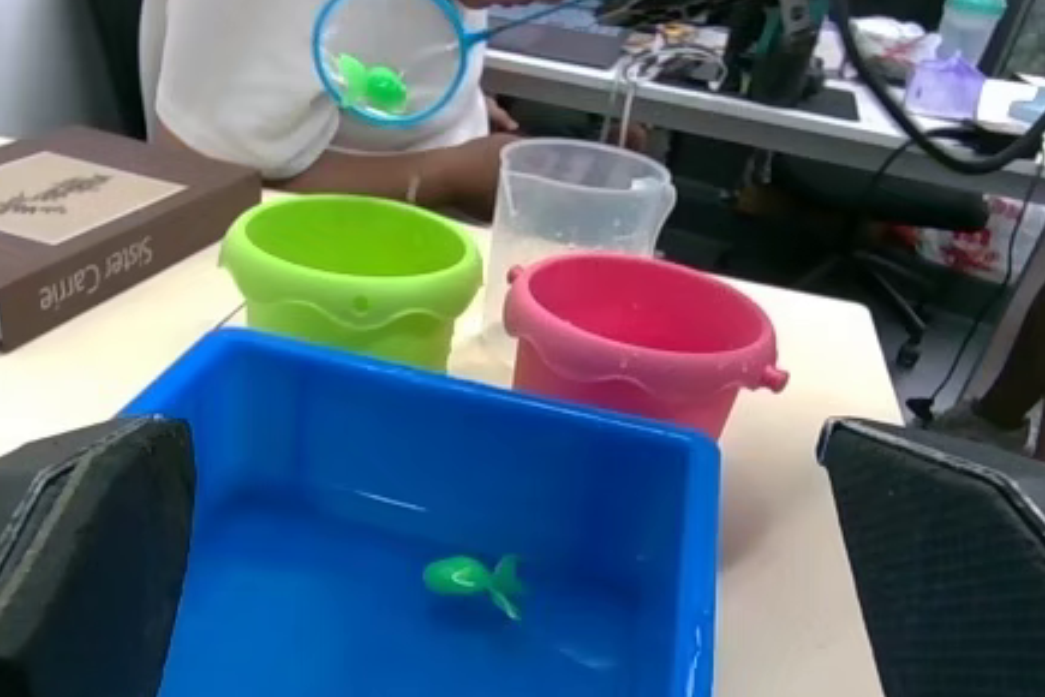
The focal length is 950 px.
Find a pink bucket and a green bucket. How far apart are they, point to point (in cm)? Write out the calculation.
Pink bucket: pixel (676, 316), depth ≈ 43.0 cm
Green bucket: pixel (373, 308), depth ≈ 37.1 cm
Offset across the image ≈ 13.5 cm
Depth offset = 43.0 - 37.1 = 5.9 cm
Distance = √(offset across the image² + depth offset²) = √(13.5² + 5.9²) = 14.7 cm
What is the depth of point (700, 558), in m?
0.262
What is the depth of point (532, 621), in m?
0.330
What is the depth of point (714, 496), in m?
0.291
